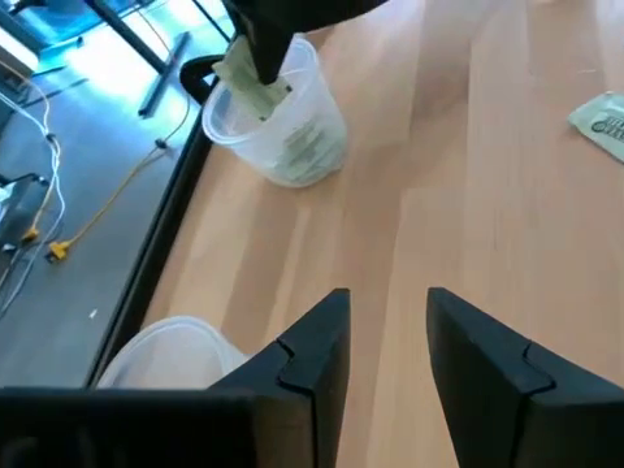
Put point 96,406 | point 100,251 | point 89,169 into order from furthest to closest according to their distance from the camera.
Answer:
point 89,169, point 100,251, point 96,406

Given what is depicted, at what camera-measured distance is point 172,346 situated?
0.253 m

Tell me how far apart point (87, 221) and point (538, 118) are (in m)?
2.630

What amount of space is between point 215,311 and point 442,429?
0.674 ft

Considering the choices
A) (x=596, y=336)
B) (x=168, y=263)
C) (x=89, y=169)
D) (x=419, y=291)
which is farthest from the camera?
(x=89, y=169)

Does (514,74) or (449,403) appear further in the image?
(514,74)

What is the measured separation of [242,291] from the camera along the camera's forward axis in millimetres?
349

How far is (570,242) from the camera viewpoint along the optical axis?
23.5 centimetres

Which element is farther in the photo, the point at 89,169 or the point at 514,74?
the point at 89,169

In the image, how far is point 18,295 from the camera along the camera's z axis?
2.459m

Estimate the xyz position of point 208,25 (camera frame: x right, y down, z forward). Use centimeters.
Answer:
(-72.0, -146.3, 299.9)

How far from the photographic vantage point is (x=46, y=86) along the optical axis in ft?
13.621

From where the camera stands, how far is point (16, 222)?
9.211ft

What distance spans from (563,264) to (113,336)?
366mm

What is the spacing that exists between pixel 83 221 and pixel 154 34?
1507 mm

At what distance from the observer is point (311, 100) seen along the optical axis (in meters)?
0.310

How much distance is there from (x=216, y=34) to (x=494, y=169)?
9.801ft

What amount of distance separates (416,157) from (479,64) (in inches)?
3.98

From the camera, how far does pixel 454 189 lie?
0.295 metres

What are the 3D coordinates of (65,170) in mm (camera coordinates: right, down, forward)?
(-1702, -436, 3016)

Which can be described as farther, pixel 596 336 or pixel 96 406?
pixel 596 336

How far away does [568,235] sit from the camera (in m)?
0.237

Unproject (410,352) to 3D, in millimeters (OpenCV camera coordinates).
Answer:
(60, 72, 250)
